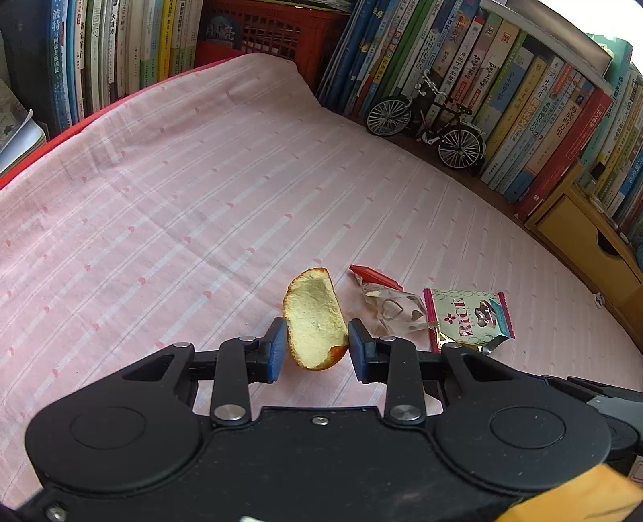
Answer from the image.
Of the point at x=548, y=229 and the point at x=143, y=466, the one with the larger depth is the point at x=548, y=229.
From the lens, the point at x=101, y=321 is about 16.2 cm away.
The image puts the point at x=555, y=200 at a depth of 31.5 cm.
